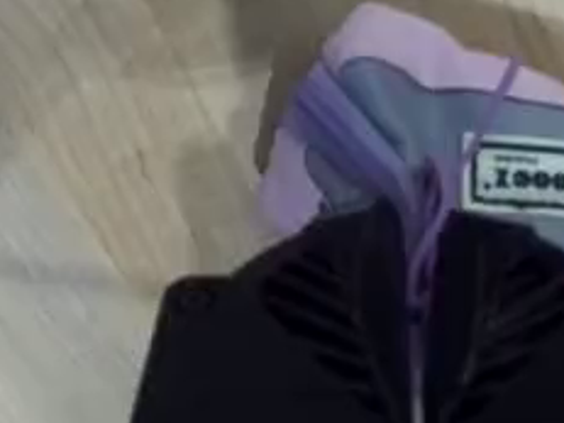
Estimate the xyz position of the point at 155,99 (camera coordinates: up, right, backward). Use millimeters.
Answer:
(32, -35, -257)

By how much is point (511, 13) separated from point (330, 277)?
0.121 m

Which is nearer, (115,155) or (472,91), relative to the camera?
(472,91)

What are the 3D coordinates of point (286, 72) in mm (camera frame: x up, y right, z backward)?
(40, 2, -256)

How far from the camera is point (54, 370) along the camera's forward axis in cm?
29.2

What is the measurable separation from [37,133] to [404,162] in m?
0.114

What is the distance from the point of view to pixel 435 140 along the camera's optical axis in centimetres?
20.4

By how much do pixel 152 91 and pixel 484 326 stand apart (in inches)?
5.22

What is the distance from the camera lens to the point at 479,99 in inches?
8.33

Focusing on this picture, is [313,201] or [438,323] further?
[313,201]

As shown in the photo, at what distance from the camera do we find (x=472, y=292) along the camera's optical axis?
0.548ft

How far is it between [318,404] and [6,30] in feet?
0.501

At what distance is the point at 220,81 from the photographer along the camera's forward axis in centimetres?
25.6

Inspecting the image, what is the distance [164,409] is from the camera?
0.145m

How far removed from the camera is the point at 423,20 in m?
0.244

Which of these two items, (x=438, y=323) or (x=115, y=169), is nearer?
(x=438, y=323)

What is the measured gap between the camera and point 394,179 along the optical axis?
0.194 metres
